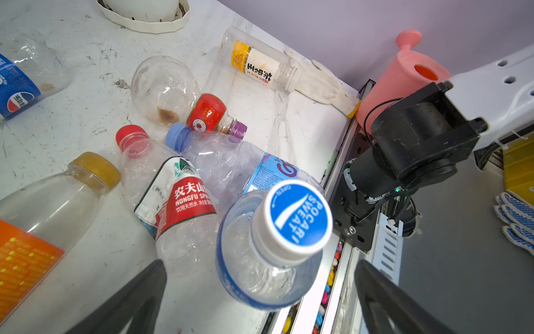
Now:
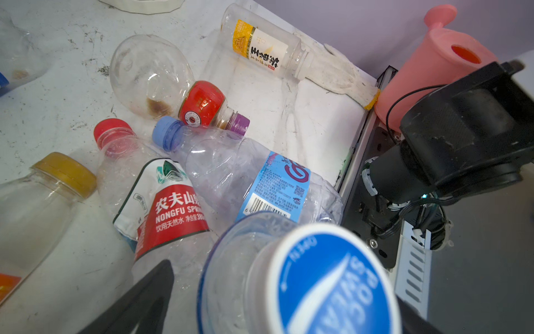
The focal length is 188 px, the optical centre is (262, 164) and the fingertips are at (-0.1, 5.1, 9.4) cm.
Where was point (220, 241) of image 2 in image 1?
[225, 218]
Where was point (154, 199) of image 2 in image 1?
[173, 188]
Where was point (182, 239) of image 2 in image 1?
[196, 218]
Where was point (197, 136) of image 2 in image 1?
[204, 140]
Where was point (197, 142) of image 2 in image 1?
[204, 145]
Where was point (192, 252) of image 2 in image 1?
[204, 228]
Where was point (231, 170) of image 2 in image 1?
[233, 167]
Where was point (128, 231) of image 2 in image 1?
[147, 218]
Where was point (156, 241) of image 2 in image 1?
[177, 218]
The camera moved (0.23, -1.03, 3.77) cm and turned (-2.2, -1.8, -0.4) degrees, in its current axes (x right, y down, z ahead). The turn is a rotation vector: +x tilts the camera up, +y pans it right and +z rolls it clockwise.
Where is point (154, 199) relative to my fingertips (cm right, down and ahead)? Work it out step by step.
Match in image 1: (173, 188)
Lens distortion: small
Without the rotation = (173, 188) rotated by (2.2, 1.8, 0.4) degrees = (180, 180)
Shift in x = 180 - 154 = 26 px
Pixels from centre = 180 - 262 = -82 px
Depth = (focal length * move right - pixels from centre * move ahead) / shift = (188 * 0.23 - (-82) * 3.77) / 26 = (43.24 - (-309.14)) / 26 = 352.38 / 26 = 13.6 cm
Right of the camera = (x - centre x) * depth / focal length = (154 - 262) * 13.6 / 188 = -7.8 cm
Down from the camera = (y - centre y) * depth / focal length = (199 - 164) * 13.6 / 188 = 2.5 cm
From the fingertips = (right, down, depth) - fingertips = (-7.8, 2.5, 13.6) - (-0.1, 5.1, 9.4) = (-7.7, -2.6, 4.2) cm
Between the fingers? no
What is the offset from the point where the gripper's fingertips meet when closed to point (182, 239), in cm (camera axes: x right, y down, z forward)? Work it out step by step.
Match in image 1: (196, 218)
Lens distortion: small
Without the rotation = (196, 218) rotated by (2.2, 1.8, 0.4) degrees = (203, 209)
Shift in y = 209 - 239 = -30 px
Pixels from centre = 209 - 164 = 45 px
Depth = (focal length * move down - pixels from centre * move ahead) / shift = (188 * (-1.03) - 45 * 3.77) / (-30) = (-193.64 - 169.65) / (-30) = -363.29 / (-30) = 12.1 cm
Right of the camera ≈ -5.2 cm
Down from the camera ≈ 4.5 cm
From the fingertips = (right, down, depth) - fingertips = (-5.2, 4.5, 12.1) - (-0.1, 5.1, 9.4) = (-5.1, -0.6, 2.7) cm
Between the fingers? no
